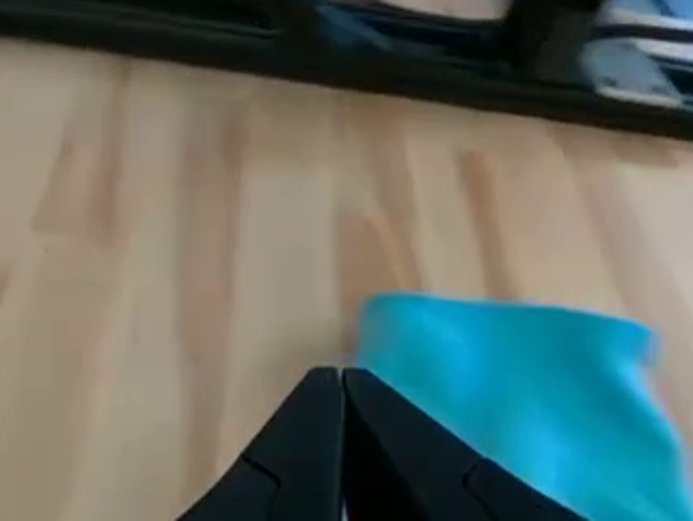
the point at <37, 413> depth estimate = 0.233 m
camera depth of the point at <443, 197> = 0.370 m
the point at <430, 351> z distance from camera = 0.251 m
